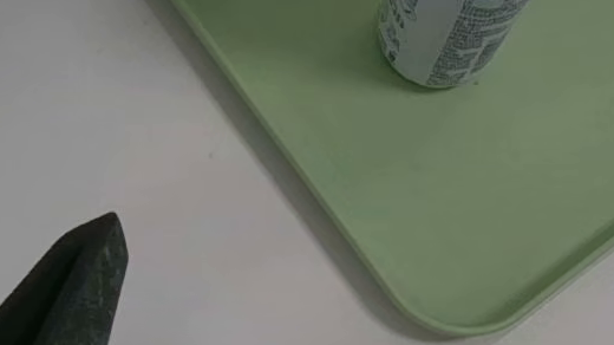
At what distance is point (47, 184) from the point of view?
28.9 centimetres

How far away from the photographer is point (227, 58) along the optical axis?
12.33 inches

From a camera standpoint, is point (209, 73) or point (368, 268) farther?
point (209, 73)

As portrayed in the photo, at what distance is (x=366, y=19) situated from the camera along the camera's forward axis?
0.327 meters

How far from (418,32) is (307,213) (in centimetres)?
7.8

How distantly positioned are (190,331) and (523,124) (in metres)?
0.158

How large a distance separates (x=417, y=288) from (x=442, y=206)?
36mm

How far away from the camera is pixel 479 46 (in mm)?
284

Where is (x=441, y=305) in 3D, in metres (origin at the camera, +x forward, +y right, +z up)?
(0.282, 0.051, -0.050)

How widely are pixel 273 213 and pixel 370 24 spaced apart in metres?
0.093

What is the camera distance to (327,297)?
0.924 feet

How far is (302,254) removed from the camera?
28.7 centimetres

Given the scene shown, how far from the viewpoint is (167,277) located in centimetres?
27.9

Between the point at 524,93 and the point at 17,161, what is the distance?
0.666ft

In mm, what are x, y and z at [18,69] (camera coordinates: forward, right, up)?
(305, -110, 39)

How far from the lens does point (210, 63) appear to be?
1.031 feet

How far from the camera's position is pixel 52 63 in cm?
30.7

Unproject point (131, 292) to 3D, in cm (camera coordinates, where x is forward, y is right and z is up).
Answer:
(27.6, -6.3, -4.4)

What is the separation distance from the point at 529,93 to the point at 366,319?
0.120 metres
